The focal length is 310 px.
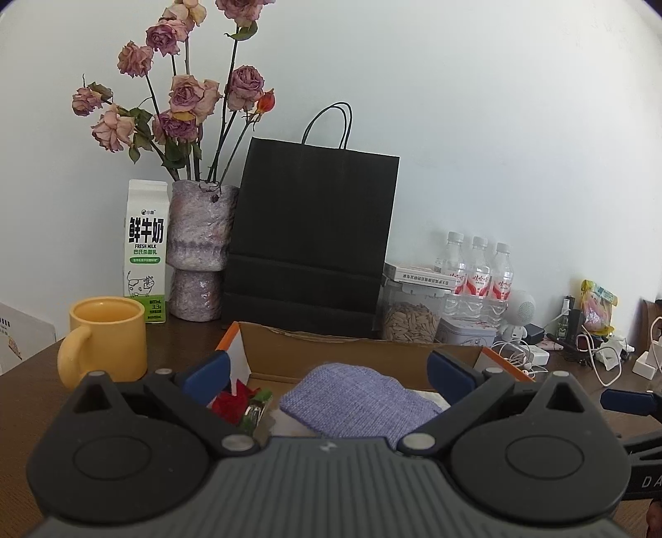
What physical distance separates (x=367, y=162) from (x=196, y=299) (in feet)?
1.211

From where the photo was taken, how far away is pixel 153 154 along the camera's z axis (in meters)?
0.549

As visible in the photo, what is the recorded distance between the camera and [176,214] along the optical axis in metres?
0.460

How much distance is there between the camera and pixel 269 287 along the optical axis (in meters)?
0.499

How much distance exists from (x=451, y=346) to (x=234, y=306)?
34.3cm

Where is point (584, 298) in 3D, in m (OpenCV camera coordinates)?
(0.696, 0.061, 0.629)

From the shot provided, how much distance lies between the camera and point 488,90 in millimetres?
564

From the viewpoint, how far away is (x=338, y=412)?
171 mm

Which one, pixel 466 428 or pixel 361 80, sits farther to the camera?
pixel 361 80

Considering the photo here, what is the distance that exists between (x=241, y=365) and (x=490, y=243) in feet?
1.859

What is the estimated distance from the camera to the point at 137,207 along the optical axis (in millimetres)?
402

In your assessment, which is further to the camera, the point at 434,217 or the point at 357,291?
the point at 434,217

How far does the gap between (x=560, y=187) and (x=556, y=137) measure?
13.9 centimetres

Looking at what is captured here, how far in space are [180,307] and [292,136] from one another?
38.6 cm

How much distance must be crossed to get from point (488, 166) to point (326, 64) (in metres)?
0.418

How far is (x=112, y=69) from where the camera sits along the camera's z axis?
49.9 cm

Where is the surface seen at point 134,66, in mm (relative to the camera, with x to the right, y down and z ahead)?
(-322, -347, 345)

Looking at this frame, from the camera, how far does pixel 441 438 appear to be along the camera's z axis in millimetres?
59

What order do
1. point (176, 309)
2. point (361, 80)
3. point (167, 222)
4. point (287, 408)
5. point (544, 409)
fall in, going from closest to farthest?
1. point (544, 409)
2. point (287, 408)
3. point (167, 222)
4. point (176, 309)
5. point (361, 80)

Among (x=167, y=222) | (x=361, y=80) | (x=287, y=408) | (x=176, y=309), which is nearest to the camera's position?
(x=287, y=408)

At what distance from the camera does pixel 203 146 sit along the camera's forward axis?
0.545 metres

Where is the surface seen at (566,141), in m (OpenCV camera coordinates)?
(0.643, -0.365, 0.591)
